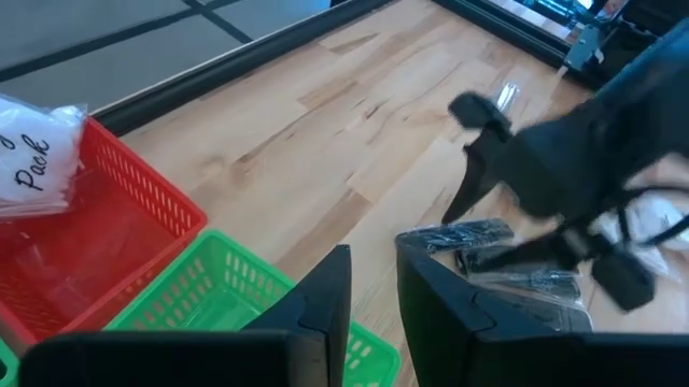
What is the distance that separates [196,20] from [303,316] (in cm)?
224.0

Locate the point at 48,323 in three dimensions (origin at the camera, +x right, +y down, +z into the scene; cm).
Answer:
(-18.8, 8.0, 21.7)

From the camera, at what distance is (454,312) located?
0.212 ft

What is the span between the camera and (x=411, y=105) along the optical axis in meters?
0.455

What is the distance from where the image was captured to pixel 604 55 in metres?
0.555

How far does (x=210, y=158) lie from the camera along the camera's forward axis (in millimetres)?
341

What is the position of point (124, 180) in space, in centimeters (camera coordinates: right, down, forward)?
(-18.1, -1.4, 28.2)

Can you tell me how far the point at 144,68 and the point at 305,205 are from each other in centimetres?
168.5

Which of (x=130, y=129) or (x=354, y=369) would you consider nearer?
(x=354, y=369)

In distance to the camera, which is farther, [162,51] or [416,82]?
[162,51]

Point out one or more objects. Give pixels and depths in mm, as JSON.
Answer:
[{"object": "white packet", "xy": [39, 151], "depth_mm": 229}]

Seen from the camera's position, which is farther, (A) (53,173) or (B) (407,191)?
(B) (407,191)

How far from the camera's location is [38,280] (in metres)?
0.246

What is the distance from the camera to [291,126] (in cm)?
38.9

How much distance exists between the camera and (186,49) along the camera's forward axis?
174.9 centimetres

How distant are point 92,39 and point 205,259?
1985 millimetres

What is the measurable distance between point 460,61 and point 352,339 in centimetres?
47.6

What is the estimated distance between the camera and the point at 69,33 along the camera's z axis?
1.652 metres
